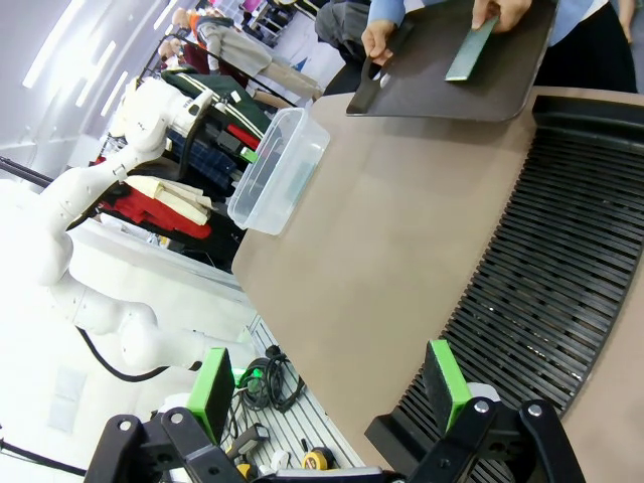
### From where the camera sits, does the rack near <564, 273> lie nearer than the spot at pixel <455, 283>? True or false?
True

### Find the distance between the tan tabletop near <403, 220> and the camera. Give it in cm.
The tan tabletop near <403, 220> has a depth from the camera of 57.5 centimeters.

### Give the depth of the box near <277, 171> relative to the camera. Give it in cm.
The camera sees the box near <277, 171> at a depth of 81.6 centimeters.

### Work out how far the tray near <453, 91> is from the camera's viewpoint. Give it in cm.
Measured from the camera, the tray near <453, 91> is 47.8 centimeters away.

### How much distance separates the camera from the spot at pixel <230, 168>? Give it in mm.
From the lens, the spot at pixel <230, 168> is about 2058 millimeters away.

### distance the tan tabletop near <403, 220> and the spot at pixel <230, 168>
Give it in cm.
Going straight from the tan tabletop near <403, 220> to the spot at pixel <230, 168> covers 168.0 centimeters.

